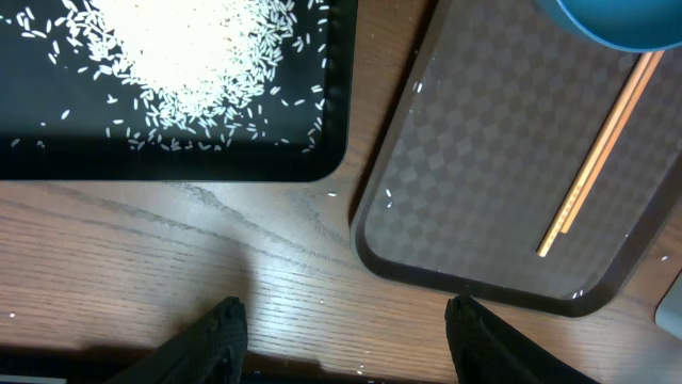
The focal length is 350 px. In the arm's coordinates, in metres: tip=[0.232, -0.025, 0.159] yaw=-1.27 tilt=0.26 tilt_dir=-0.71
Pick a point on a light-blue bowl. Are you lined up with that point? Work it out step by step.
Light-blue bowl: pixel (635, 26)
Spot straight below the gripper: (295, 178)
Offset right in the picture ≈ 0.242 m
Offset up in the picture ≈ 0.099 m
Picture right, in the arm's axes = (cos(yaw), sin(yaw)) = (cos(-1.27), sin(-1.27)) = (0.296, -0.955)
Picture up, in the arm's axes = (-sin(yaw), cos(yaw)) = (0.955, 0.296)
Move = offset right × picture right + offset up × picture up = 0.242 × (0.296, -0.955) + 0.099 × (0.955, 0.296) = (0.166, -0.202) m
New position = tip + move = (0.232, -0.025) + (0.166, -0.202) = (0.398, -0.227) m
Distance to move = √(0.166² + (-0.202)²) = 0.261 m
Lined up (within 0.02 m)? 0.261 ≥ 0.02, so no
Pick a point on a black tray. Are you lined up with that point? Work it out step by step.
Black tray: pixel (44, 89)
Spot straight below the gripper: (295, 178)
Offset right in the picture ≈ -0.145 m
Offset up in the picture ≈ 0.055 m
Picture right, in the arm's axes = (cos(yaw), sin(yaw)) = (cos(-1.27), sin(-1.27)) = (0.296, -0.955)
Picture up, in the arm's axes = (-sin(yaw), cos(yaw)) = (0.955, 0.296)
Move = offset right × picture right + offset up × picture up = -0.145 × (0.296, -0.955) + 0.055 × (0.955, 0.296) = (0.010, 0.155) m
New position = tip + move = (0.232, -0.025) + (0.010, 0.155) = (0.242, 0.130) m
Distance to move = √(0.010² + 0.155²) = 0.155 m
Lined up (within 0.02 m)? 0.155 ≥ 0.02, so no
